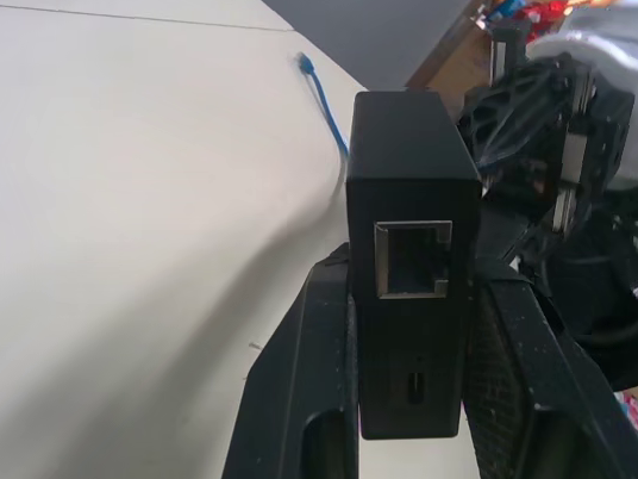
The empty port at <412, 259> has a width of 12 mm.
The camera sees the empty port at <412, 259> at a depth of 74 mm.
